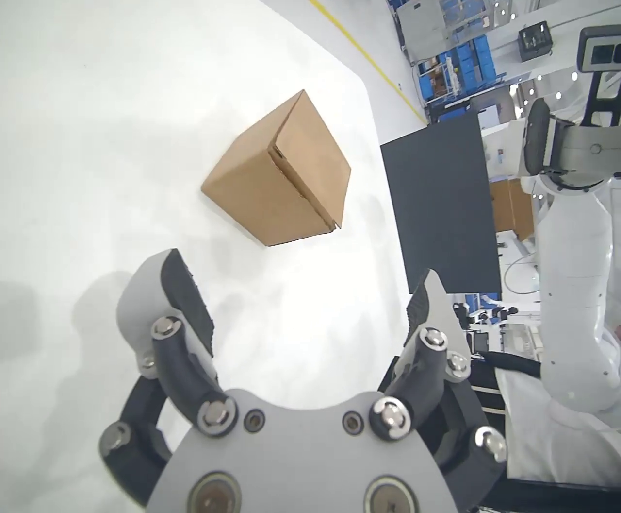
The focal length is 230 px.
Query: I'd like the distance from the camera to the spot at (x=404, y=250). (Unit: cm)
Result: 111.3cm.
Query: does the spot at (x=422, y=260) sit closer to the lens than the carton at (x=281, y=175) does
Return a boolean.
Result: False
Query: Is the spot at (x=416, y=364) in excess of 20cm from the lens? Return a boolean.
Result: False
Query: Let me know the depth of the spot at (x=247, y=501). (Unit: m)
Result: 0.046m.
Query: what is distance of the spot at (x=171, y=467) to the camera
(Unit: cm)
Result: 5.0cm.
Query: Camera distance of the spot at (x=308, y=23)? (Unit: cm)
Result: 169.5cm.
